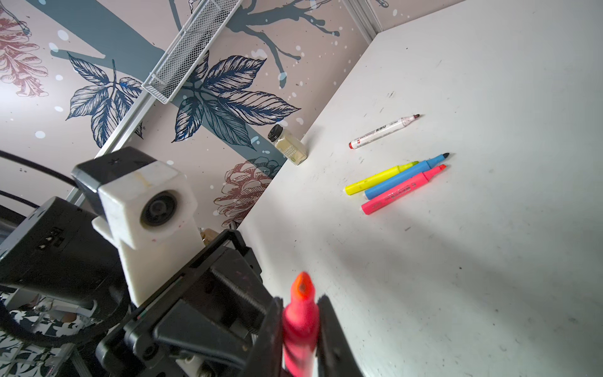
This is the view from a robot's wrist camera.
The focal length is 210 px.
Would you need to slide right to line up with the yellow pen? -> Yes.
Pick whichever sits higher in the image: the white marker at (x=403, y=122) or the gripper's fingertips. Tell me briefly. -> In the image, the white marker at (x=403, y=122) appears higher than the gripper's fingertips.
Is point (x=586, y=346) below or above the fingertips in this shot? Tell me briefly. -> In the shot, point (x=586, y=346) is below the fingertips.
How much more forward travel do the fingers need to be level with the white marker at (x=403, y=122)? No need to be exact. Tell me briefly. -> 30 cm forward.
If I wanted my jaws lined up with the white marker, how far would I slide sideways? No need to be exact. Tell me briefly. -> Probably 17 cm right.
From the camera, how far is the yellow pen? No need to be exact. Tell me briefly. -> Depth: 33 cm.
